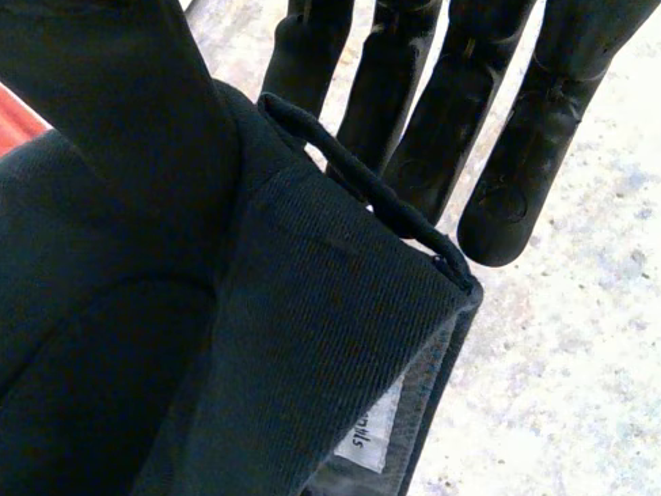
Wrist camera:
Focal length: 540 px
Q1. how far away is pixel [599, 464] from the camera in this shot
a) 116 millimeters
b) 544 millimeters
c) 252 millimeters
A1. b

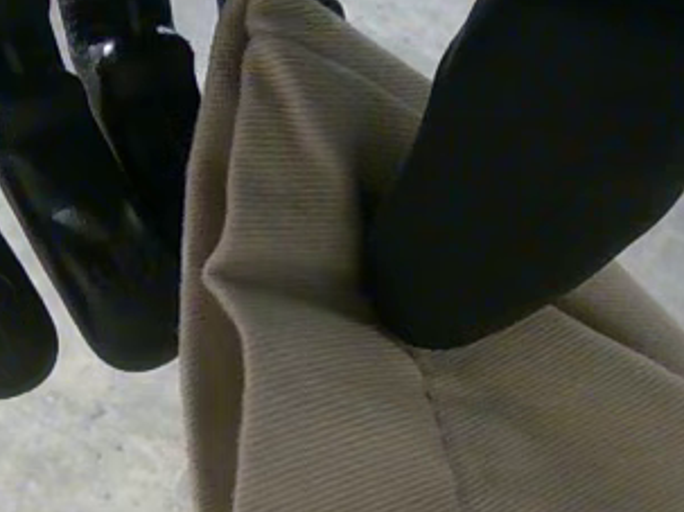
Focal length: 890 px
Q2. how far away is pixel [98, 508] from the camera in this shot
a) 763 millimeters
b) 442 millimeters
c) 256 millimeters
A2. a

